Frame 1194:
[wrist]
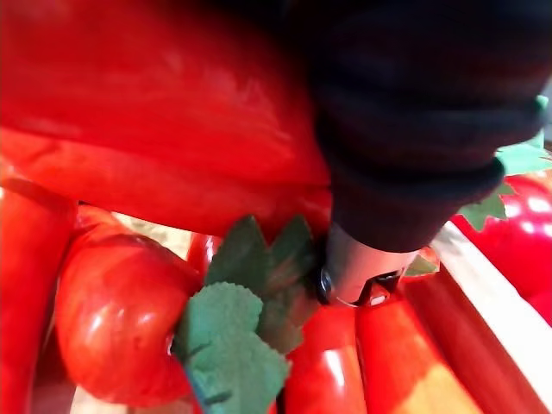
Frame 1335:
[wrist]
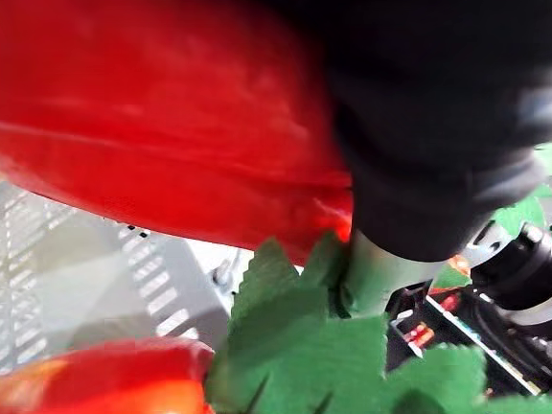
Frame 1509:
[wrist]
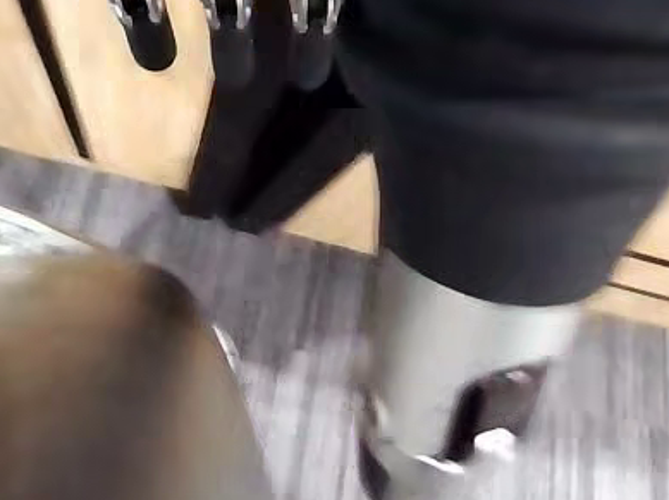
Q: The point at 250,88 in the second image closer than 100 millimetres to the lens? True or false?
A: True.
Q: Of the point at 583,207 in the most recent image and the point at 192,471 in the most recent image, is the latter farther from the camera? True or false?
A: True.
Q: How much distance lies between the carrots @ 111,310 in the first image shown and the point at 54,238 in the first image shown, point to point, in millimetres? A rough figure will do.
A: 44 millimetres.
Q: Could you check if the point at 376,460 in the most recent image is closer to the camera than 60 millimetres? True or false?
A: False.
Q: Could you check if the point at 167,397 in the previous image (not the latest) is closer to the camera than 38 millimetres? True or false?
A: False.
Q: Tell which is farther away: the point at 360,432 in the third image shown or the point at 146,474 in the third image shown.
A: The point at 146,474 in the third image shown.
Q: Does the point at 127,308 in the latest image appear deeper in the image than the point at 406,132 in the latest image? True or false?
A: True.
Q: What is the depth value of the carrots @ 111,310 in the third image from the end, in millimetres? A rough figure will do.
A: 78 millimetres.
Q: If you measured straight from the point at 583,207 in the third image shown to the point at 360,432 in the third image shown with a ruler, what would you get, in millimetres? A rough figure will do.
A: 65 millimetres.
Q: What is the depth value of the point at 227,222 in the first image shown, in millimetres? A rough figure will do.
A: 99 millimetres.
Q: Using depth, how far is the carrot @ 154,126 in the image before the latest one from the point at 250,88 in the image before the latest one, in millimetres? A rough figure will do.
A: 25 millimetres.
